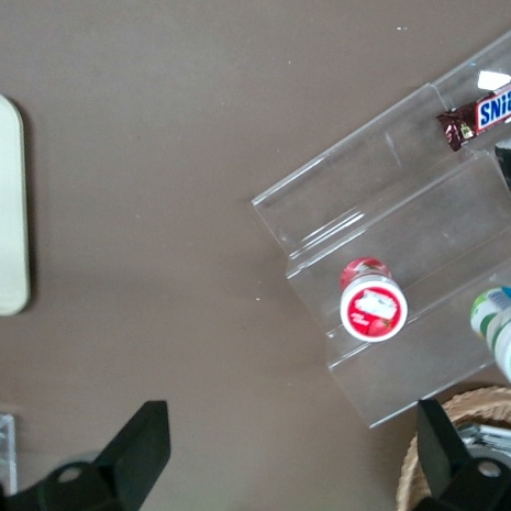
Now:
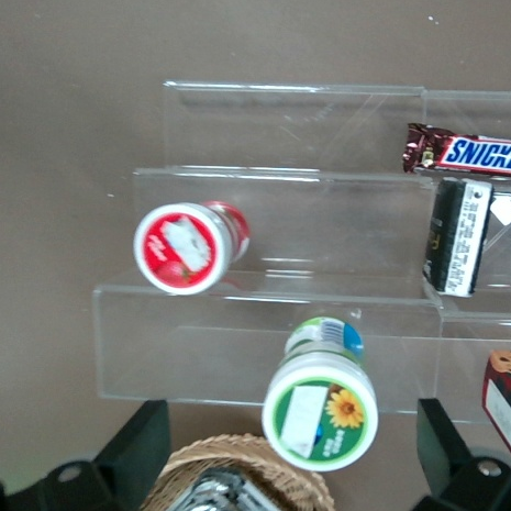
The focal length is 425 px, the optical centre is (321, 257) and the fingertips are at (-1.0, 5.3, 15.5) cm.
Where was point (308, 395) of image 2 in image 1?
out of view
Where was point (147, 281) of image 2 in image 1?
[364, 342]
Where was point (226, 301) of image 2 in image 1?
[413, 322]
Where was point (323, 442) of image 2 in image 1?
out of view
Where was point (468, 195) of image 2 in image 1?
out of view
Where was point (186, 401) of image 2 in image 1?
[426, 397]
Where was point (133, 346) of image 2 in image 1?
[374, 385]
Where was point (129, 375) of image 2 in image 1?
[381, 403]
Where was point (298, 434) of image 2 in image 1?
out of view
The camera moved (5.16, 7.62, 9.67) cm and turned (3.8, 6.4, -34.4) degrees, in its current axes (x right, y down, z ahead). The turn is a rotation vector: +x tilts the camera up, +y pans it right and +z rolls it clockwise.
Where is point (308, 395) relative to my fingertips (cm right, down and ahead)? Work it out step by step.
Match in image 1: out of view, so can't triangulate
Estimated depth ≈ 19.6 cm
Right of the camera = (x - centre x) · depth / focal length = (308 - 321) · 19.6 / 425 = -0.6 cm
Down from the camera = (y - centre y) · depth / focal length = (395 - 257) · 19.6 / 425 = 6.4 cm
From the fingertips = (right, down, depth) - fingertips = (-0.6, 6.4, 19.6) - (-1.0, 5.3, 15.5) = (0.4, 1.1, 4.1) cm
Between the fingers? no
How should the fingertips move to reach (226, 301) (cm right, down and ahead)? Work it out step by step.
Match in image 1: (413, 322)
Lens distortion: small
With the camera's turn undone = (413, 322) rotated by (-3.8, -6.4, 34.4) degrees = (307, 376)
Shift in x = 307 - 226 = 81 px
Pixels from centre = 307 - 321 = -14 px
Depth = (focal length · move right - pixels from centre · move ahead) / shift = (425 · 5.16 - (-14) · 9.67) / 81 = (2193 - (-135.38)) / 81 = 2328.38 / 81 = 28.7 cm
Right of the camera = (x - centre x) · depth / focal length = (226 - 321) · 28.7 / 425 = -6.4 cm
Down from the camera = (y - centre y) · depth / focal length = (301 - 257) · 28.7 / 425 = 3.0 cm
From the fingertips = (right, down, depth) - fingertips = (-6.4, 3.0, 28.7) - (-1.0, 5.3, 15.5) = (-5.4, -2.3, 13.2) cm
Between the fingers? no
